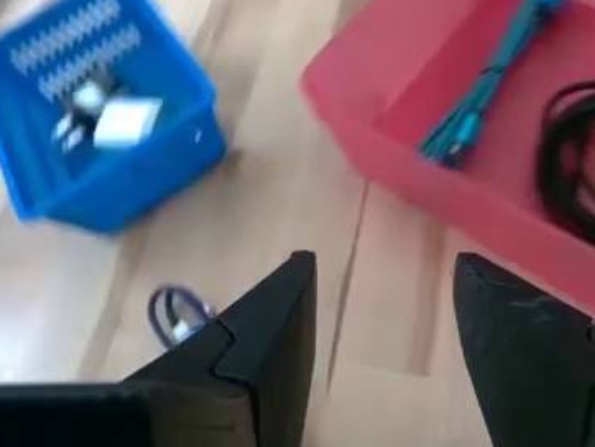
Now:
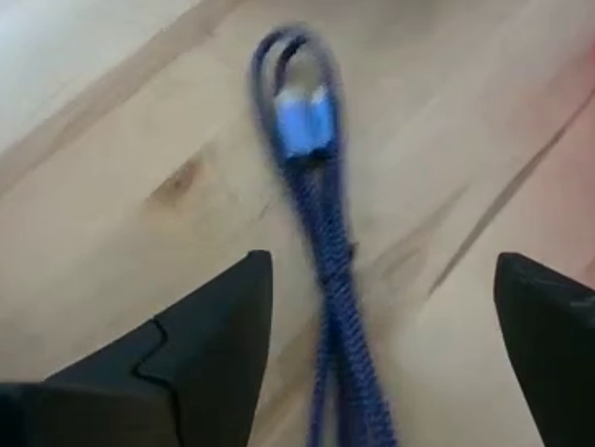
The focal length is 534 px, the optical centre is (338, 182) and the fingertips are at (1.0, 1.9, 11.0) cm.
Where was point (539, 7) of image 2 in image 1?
[305, 166]
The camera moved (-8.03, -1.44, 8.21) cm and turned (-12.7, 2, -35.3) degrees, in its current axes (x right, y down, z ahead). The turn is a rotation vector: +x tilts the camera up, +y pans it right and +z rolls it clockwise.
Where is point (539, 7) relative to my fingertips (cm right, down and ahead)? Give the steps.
Match in image 1: (305, 166)
Lens distortion: small
With the camera's turn undone = (305, 166) rotated by (12.7, -2, 35.3) degrees = (338, 29)
Parallax in x = 338 - 539 = -201 px
Pixels from centre = 338 - 338 = 0 px
Depth = (focal length · move right - pixels from centre · move ahead) / parallax = (534 · (-8.03) - 0 · 8.21) / (-201) = (-4288.02 - 0) / (-201) = -4288.02 / (-201) = 21.3 cm
Right of the camera = (x - centre x) · depth / focal length = (539 - 338) · 21.3 / 534 = 8.0 cm
Down from the camera = (y - centre y) · depth / focal length = (7 - 182) · 21.3 / 534 = -7.0 cm
Offset = (right, down, depth) - fingertips = (8.0, -7.0, 21.3) - (1.0, 1.9, 11.0) = (7.0, -8.9, 10.3) cm
Would closing now pinch that exact spot? no
